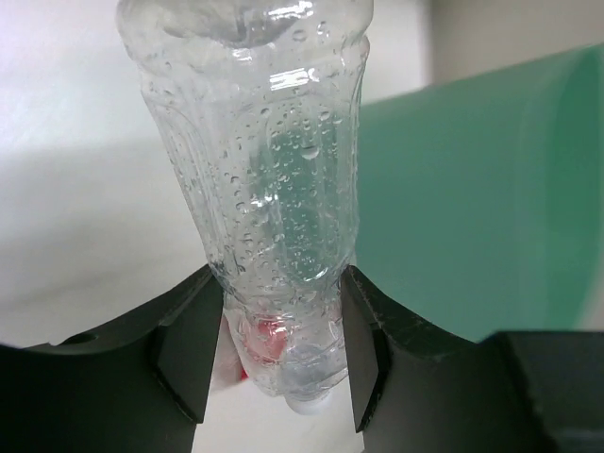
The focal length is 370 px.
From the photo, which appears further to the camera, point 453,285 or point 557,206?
point 557,206

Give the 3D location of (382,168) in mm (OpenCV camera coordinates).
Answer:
(60, -42, 254)

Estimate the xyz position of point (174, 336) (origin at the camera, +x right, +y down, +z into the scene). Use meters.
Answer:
(-0.028, 0.025, 0.087)

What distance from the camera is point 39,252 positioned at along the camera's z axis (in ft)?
0.86

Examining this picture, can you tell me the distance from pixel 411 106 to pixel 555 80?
83 millimetres

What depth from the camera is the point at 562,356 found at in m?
0.03

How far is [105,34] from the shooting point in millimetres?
271

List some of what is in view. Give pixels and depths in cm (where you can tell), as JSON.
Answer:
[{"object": "bin", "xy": [472, 189], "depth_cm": 20.7}, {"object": "wet bottle", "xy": [275, 180]}]

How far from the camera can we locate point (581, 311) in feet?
1.01

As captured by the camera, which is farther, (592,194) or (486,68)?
(486,68)

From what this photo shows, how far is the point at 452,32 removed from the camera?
0.60 metres

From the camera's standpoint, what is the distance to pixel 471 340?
24.4 cm

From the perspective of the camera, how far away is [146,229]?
31.0cm

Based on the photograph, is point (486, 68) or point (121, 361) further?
point (486, 68)

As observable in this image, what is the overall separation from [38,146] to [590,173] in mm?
451

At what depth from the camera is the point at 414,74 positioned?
53.6cm

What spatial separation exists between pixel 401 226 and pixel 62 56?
0.859 feet

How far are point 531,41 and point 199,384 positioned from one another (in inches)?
25.10
